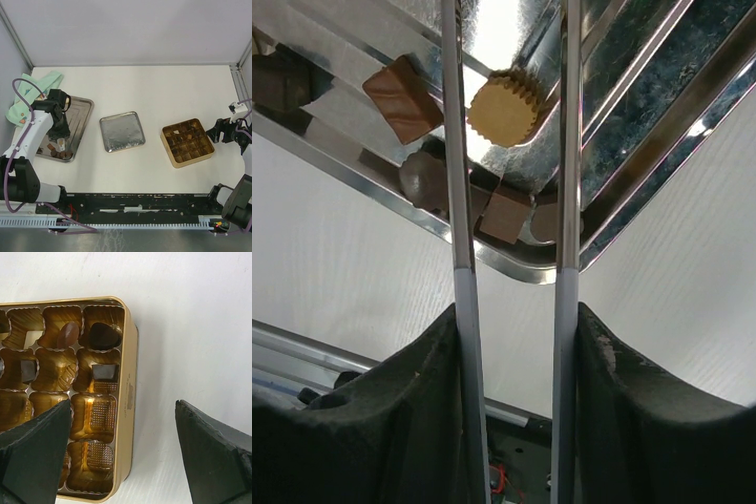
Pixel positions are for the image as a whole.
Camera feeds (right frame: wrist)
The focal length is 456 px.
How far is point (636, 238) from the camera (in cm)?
24.4
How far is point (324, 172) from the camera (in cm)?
24.9
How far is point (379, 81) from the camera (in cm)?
19.9
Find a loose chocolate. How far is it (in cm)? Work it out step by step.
Position in the image: (403, 97)
Opposite edges: (382, 115), (426, 86)
Apparent span = sqrt((426 - 382)^2 + (115 - 86)^2) = 53 px
True span ≈ 2.4 cm
Depth = focal length * true span / apparent span = 456 * 2.4 / 53 = 20.6 cm
